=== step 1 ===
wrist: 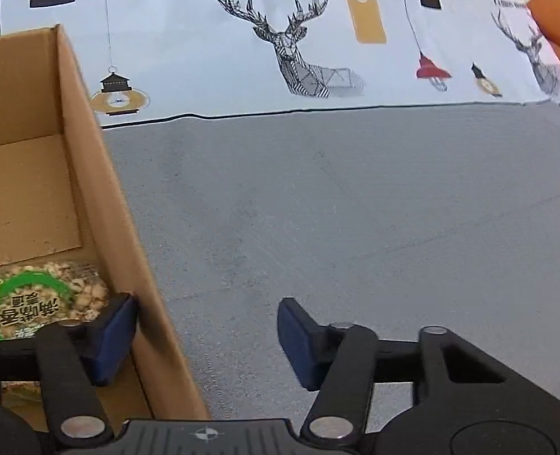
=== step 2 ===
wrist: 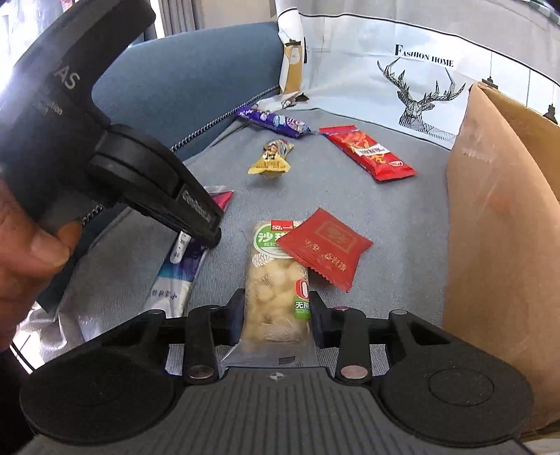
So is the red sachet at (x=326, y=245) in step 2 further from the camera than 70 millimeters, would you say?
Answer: Yes.
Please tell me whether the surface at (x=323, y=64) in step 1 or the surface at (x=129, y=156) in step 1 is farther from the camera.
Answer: The surface at (x=323, y=64) in step 1, I'd say.
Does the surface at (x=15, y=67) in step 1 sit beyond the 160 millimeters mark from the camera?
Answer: Yes.
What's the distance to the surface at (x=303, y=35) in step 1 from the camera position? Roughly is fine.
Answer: About 540 millimeters.
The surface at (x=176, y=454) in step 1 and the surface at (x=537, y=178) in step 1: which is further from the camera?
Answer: It's the surface at (x=537, y=178) in step 1.
